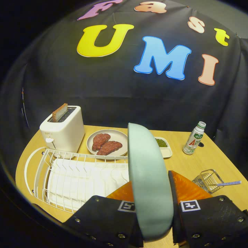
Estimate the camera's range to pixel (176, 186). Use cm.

It's 8.1cm away.

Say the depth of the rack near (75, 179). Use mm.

About 325mm.

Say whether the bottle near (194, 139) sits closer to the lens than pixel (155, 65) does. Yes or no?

Yes.

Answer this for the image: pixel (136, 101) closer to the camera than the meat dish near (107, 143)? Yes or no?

No.

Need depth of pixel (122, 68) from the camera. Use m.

I'd say 0.598m.

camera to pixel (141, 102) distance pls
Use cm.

I'd estimate 70.9cm.

